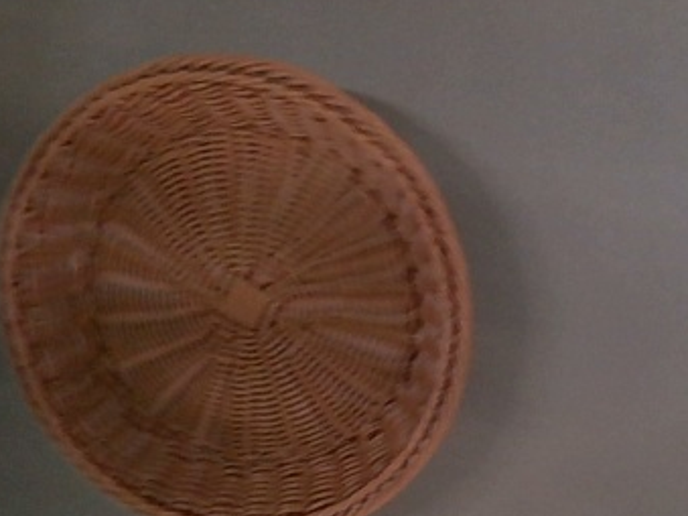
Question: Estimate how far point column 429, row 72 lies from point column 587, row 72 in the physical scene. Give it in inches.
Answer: 3.7 inches

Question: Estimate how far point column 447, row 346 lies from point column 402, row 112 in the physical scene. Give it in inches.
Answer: 5.8 inches

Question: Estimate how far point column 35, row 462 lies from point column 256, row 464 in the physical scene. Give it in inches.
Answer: 6.9 inches

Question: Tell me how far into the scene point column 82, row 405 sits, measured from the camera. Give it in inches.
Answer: 21.0 inches

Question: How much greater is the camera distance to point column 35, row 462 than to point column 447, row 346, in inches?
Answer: 6.0 inches

